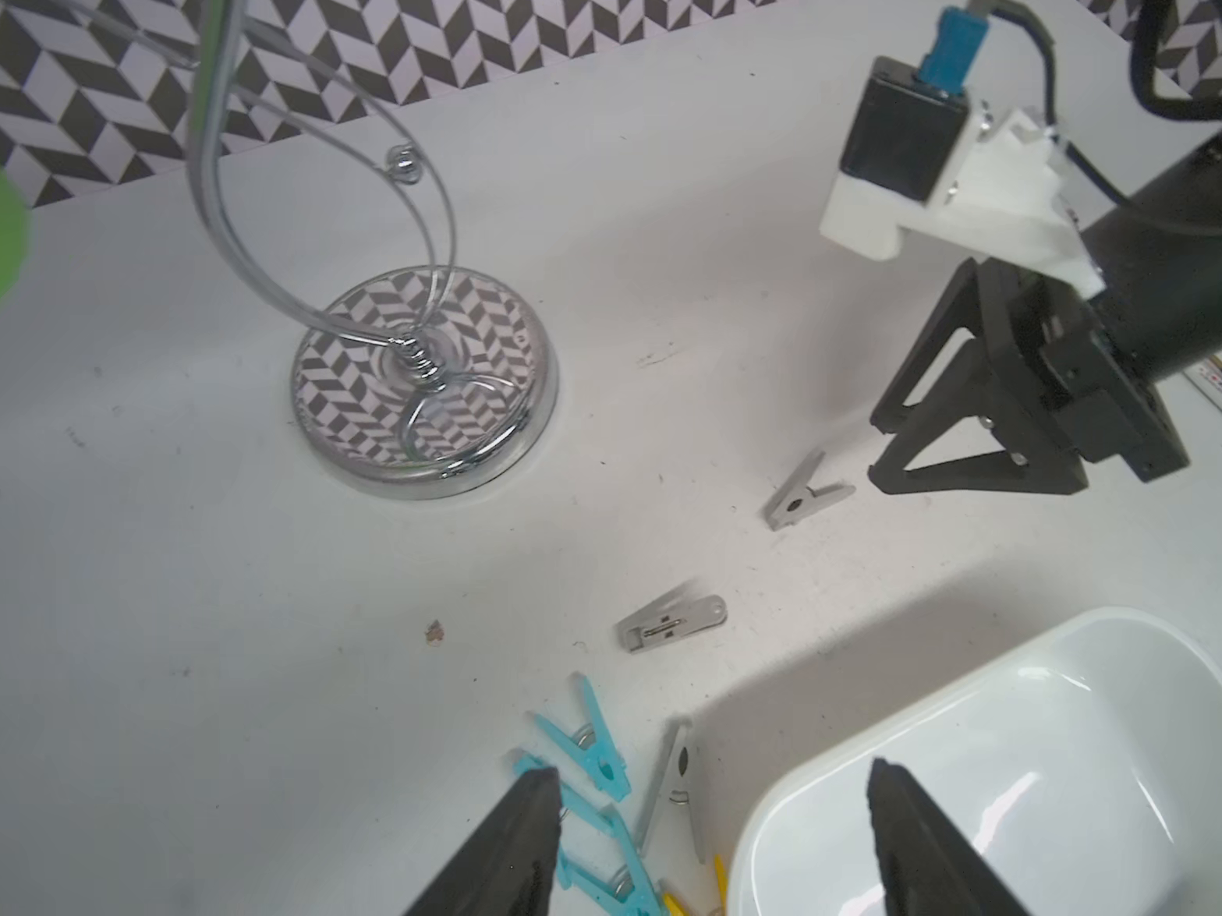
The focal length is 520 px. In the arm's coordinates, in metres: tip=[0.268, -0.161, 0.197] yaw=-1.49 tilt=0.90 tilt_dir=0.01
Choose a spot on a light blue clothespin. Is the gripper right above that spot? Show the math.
Light blue clothespin: at (589, 748)
Spot straight below the gripper: (646, 744)
Gap right in the image ≈ -0.028 m
Gap up in the image ≈ -0.002 m
Image right, in the arm's axes = (cos(yaw), sin(yaw)) = (cos(-1.49), sin(-1.49)) = (0.081, -0.997)
Image up, in the arm's axes = (-sin(yaw), cos(yaw)) = (0.997, 0.081)
Move = gap right · image right + gap up · image up = -0.028 · (0.081, -0.997) + (-0.002) · (0.997, 0.081) = (-0.004, 0.028) m
Goal = tip + move = (0.268, -0.161) + (-0.004, 0.028) = (0.264, -0.133) m
Length of the move = √((-0.004)² + 0.028²) = 0.028 m
Lined up (within 0.02 m)? 0.028 ≥ 0.02, so no
